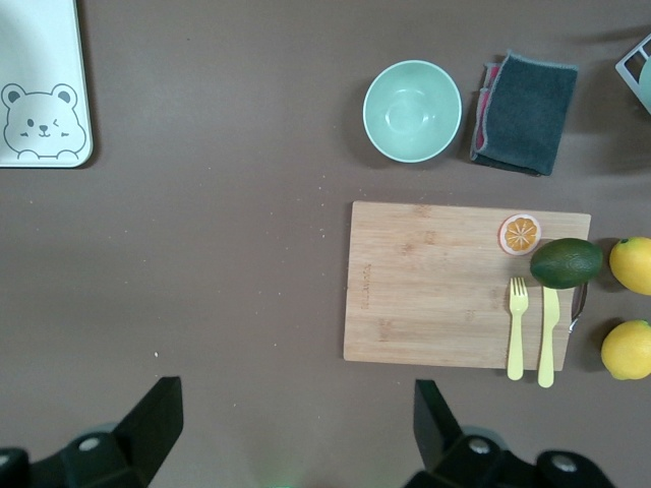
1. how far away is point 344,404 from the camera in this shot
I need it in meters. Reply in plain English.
Relative to the camera, point 344,404 sits at a depth of 0.62 m.
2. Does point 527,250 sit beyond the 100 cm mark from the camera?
No.
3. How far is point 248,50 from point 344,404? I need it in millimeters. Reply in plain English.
distance from point 248,50 to point 344,404 is roughly 535 mm
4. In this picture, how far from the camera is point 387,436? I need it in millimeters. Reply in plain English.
The range from the camera to point 387,436 is 627 mm.
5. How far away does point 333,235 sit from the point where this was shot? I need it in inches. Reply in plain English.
The range from the camera to point 333,235 is 22 in.
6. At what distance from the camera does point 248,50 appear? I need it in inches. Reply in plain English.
Point 248,50 sits 20 in from the camera.
